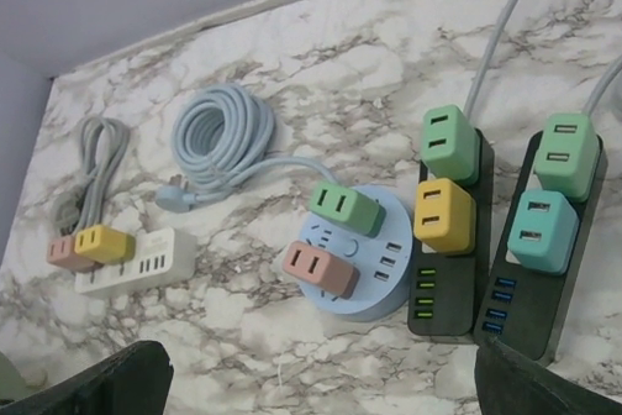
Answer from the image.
The way the black power strip seen at (525, 305) must go, vertically in the frame, to land at the yellow plug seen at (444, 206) is up.
toward the black power strip seen at (525, 305), the camera-relative depth direction for the white power strip seen at (162, 266): closer
With the white power strip seen at (162, 266) as the reference, the yellow plug lies to the right in the picture.
Looking at the gripper, you'd find the black power strip seen at (525, 305) off to the right in this shot.
The displacement taking the round blue socket seen at (379, 256) to the black power strip seen at (525, 305), expressed in the camera's left/right, up/down and forward/back, is 4 in right, 1 in down and 3 in back.
